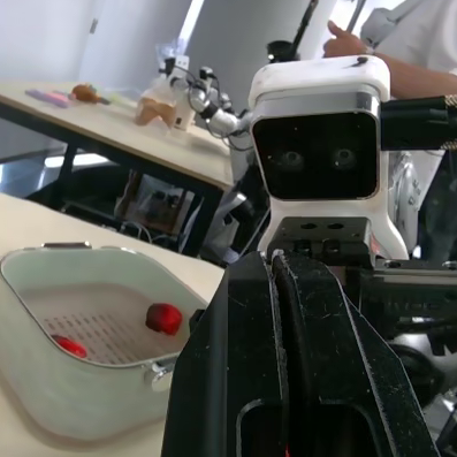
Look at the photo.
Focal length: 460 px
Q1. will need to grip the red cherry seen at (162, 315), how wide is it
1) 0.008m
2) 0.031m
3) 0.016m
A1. 2

